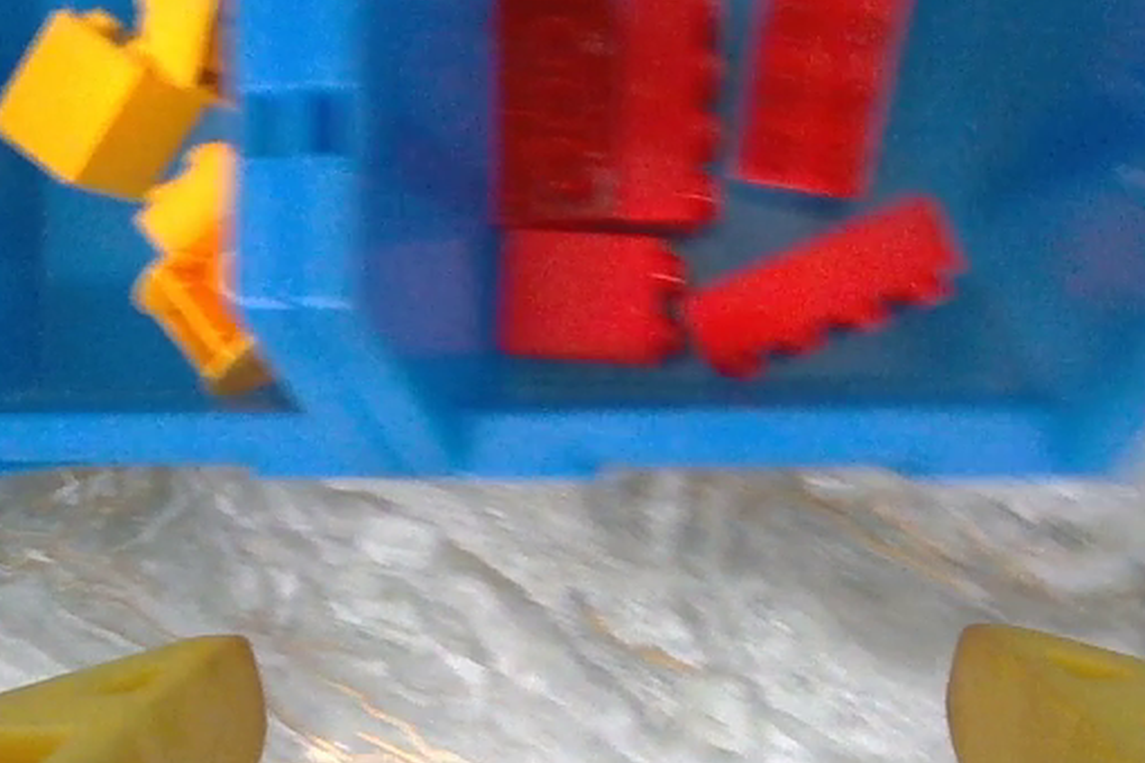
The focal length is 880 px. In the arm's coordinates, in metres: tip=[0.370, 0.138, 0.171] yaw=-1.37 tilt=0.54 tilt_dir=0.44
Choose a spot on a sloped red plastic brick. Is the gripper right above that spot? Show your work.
Sloped red plastic brick: at (896, 256)
Going straight down, the gripper lands at: (684, 508)
Error right in the picture ≈ 0.054 m
Error up in the picture ≈ 0.064 m
Picture right, in the arm's axes = (cos(yaw), sin(yaw)) = (cos(-1.37), sin(-1.37)) = (0.199, -0.980)
Picture up, in the arm's axes = (-sin(yaw), cos(yaw)) = (0.980, 0.199)
Move = error right × picture right + error up × picture up = 0.054 × (0.199, -0.980) + 0.064 × (0.980, 0.199) = (0.073, -0.040) m
New position = tip + move = (0.370, 0.138) + (0.073, -0.040) = (0.443, 0.098) m
Distance to move = √(0.073² + (-0.040)²) = 0.083 m
Lined up (within 0.02 m)? 0.083 ≥ 0.02, so no
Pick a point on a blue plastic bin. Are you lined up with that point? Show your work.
Blue plastic bin: at (1096, 106)
Going straight down, the gripper lands at: (684, 508)
Error right in the picture ≈ 0.082 m
Error up in the picture ≈ 0.081 m
Picture right, in the arm's axes = (cos(yaw), sin(yaw)) = (cos(-1.37), sin(-1.37)) = (0.199, -0.980)
Picture up, in the arm's axes = (-sin(yaw), cos(yaw)) = (0.980, 0.199)
Move = error right × picture right + error up × picture up = 0.082 × (0.199, -0.980) + 0.081 × (0.980, 0.199) = (0.096, -0.064) m
New position = tip + move = (0.370, 0.138) + (0.096, -0.064) = (0.466, 0.074) m
Distance to move = √(0.096² + (-0.064)²) = 0.115 m
Lined up (within 0.02 m)? 0.115 ≥ 0.02, so no
